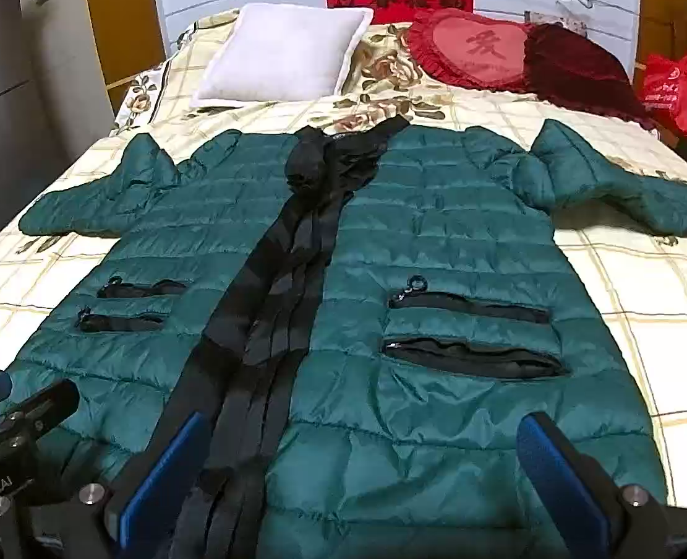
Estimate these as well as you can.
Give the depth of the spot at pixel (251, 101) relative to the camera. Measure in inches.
About 34.2 inches
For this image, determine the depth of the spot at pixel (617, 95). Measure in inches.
About 34.2 inches
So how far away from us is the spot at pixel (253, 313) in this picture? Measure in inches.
About 9.9 inches
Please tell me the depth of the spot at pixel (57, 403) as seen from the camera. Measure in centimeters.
About 13.4 centimeters
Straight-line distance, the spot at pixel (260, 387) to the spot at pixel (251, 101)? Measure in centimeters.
About 86.6 centimeters
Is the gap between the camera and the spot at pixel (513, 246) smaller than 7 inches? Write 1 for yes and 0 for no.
0
